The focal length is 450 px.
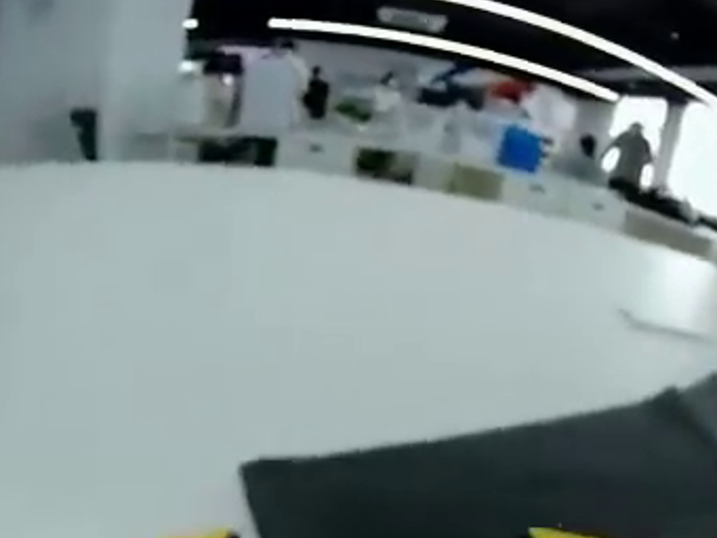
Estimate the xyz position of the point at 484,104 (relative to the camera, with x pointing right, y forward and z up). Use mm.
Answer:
(1673, 5698, 2318)

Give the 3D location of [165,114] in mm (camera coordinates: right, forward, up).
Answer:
(-1038, 2181, 877)

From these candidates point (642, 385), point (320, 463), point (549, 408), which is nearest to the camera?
point (320, 463)

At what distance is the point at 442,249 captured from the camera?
574 mm

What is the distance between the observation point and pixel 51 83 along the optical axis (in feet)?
6.257

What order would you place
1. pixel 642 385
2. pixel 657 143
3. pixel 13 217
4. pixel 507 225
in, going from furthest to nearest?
pixel 657 143 > pixel 507 225 > pixel 13 217 > pixel 642 385

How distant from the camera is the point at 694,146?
4.353 m

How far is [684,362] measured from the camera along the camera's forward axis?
1.174ft

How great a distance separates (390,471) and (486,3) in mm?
5304

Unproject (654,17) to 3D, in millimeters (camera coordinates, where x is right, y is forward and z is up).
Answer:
(2920, 3318, 2779)

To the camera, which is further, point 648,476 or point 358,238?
point 358,238

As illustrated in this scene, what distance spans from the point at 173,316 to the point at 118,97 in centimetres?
236.2

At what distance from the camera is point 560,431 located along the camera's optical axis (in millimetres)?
236

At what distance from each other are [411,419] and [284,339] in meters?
0.110

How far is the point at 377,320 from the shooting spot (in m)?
0.349

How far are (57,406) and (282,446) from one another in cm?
13.3

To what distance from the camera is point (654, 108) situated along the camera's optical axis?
4.884 meters

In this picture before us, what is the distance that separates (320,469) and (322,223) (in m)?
0.445

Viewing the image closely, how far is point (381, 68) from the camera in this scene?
5850 millimetres

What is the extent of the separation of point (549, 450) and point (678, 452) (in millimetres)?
105

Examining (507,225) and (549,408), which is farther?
(507,225)

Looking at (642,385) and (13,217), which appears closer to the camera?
(642,385)

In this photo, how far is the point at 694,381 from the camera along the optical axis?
1.059 ft
